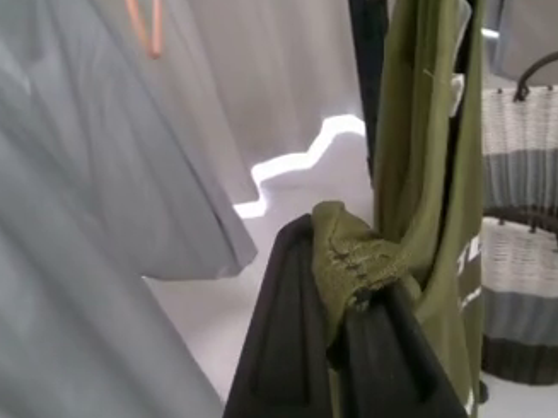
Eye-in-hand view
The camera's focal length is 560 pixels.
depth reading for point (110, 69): 64.3 cm
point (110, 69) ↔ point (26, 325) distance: 34.6 cm
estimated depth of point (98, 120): 61.7 cm
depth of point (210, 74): 124.5 cm
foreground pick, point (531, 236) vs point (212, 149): point (531, 236)
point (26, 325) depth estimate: 40.1 cm
